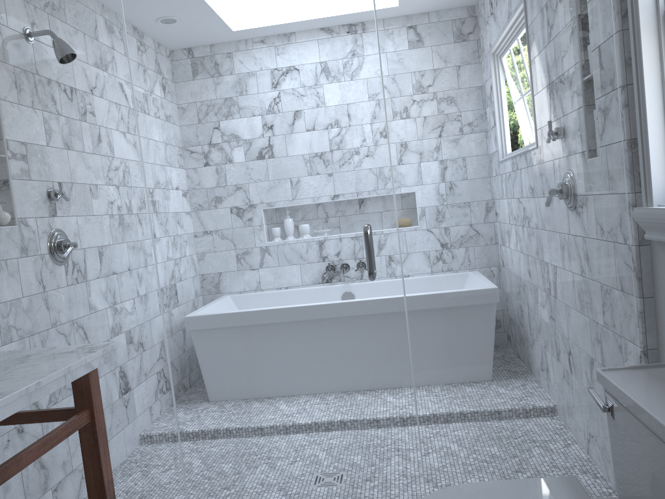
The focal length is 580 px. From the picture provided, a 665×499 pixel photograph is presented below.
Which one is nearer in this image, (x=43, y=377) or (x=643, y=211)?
(x=43, y=377)

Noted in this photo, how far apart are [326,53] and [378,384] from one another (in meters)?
3.86

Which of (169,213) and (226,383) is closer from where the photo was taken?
(226,383)

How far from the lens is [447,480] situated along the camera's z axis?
3.83m

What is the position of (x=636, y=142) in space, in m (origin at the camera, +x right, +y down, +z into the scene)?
(0.92, -0.32, 1.74)

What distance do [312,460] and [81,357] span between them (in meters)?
2.67

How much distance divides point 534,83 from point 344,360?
10.1ft

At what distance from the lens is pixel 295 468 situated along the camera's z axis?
3.97m

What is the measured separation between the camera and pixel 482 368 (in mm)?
4977

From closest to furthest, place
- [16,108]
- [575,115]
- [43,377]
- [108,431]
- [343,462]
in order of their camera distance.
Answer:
1. [43,377]
2. [343,462]
3. [108,431]
4. [575,115]
5. [16,108]

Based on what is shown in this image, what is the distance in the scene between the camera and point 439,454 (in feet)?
13.3

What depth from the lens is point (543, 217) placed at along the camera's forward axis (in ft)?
16.4

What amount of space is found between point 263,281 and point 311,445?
2.09 m

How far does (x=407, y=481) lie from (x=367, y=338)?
1.38 m

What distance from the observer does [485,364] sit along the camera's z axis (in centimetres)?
499

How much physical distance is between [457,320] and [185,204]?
10.2ft

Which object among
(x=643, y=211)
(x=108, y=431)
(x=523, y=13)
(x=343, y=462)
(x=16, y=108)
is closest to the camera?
(x=643, y=211)

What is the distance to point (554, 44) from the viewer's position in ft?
17.0

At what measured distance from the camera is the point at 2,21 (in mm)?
5394

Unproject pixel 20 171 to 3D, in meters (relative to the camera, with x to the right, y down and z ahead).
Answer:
(-2.68, -0.67, 4.95)

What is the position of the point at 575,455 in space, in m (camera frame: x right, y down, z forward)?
(1.78, 1.51, 4.21)

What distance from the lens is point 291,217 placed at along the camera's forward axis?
6.17m

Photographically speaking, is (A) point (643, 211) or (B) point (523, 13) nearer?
(A) point (643, 211)
